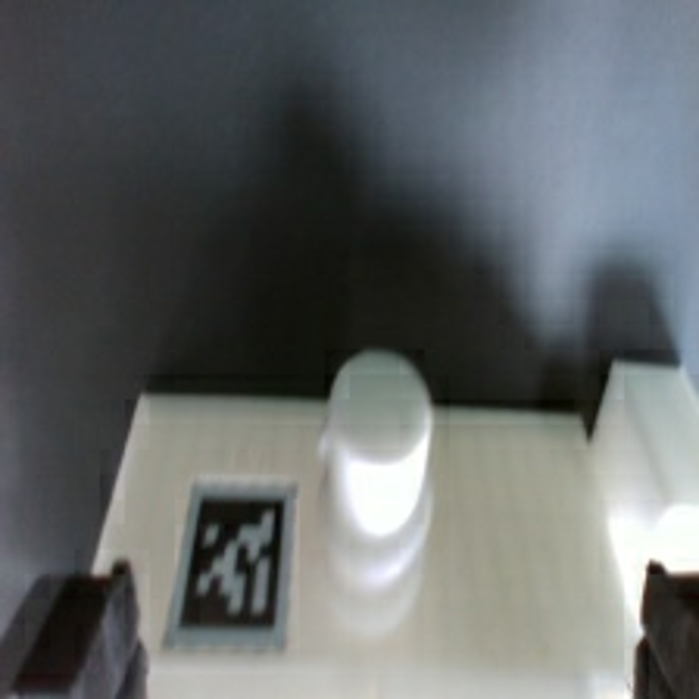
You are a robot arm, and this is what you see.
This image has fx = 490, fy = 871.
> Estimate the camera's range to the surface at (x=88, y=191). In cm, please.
11.1 cm.
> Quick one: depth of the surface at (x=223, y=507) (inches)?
Roughly 4.4 in.
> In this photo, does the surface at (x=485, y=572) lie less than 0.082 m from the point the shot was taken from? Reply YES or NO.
NO.
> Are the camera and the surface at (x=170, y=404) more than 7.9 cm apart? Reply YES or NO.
YES.
